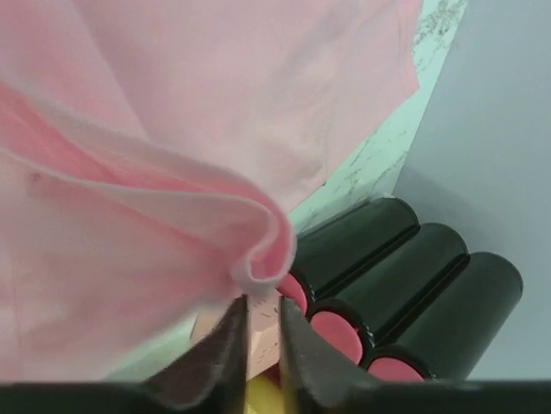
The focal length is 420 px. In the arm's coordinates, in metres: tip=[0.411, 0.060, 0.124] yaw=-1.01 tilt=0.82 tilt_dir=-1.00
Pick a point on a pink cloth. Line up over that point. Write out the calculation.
Pink cloth: at (127, 143)
Spot straight below the gripper: (131, 204)
Gap right in the image ~ 0.010 m
Gap up in the image ~ 0.023 m
Image right, in the arm's axes = (cos(yaw), sin(yaw)) = (cos(-1.01), sin(-1.01)) = (0.532, -0.847)
Image up, in the arm's axes = (-sin(yaw), cos(yaw)) = (0.847, 0.532)
Move = gap right * image right + gap up * image up = 0.010 * (0.532, -0.847) + 0.023 * (0.847, 0.532) = (0.025, 0.004) m
Target = tip + move = (0.411, 0.060) + (0.025, 0.004) = (0.436, 0.064) m
Distance to move = sqrt(0.025**2 + 0.004**2) = 0.025 m
Lined up to begin with (within 0.02 m)? 0.025 >= 0.02, so no
